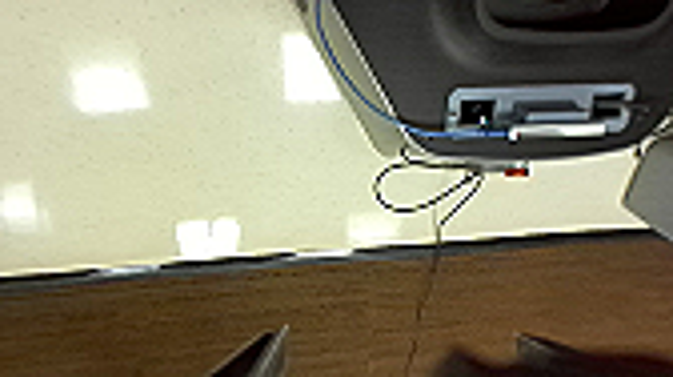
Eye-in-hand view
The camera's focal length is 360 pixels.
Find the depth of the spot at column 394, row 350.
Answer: Approximately 103.9 centimeters.
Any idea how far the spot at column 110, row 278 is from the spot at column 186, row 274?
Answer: Approximately 17.0 centimeters.
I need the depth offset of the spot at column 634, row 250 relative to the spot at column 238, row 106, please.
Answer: Depth difference is 28.8 centimeters.
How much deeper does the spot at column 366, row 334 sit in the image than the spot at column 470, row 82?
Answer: About 61.4 centimeters.
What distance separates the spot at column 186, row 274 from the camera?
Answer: Approximately 86.1 centimeters.
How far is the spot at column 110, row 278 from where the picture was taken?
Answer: Roughly 84.2 centimeters.
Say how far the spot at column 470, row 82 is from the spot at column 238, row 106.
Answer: Roughly 47.1 centimeters.
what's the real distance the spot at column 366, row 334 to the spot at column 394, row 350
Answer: Estimated: 11.0 centimeters.
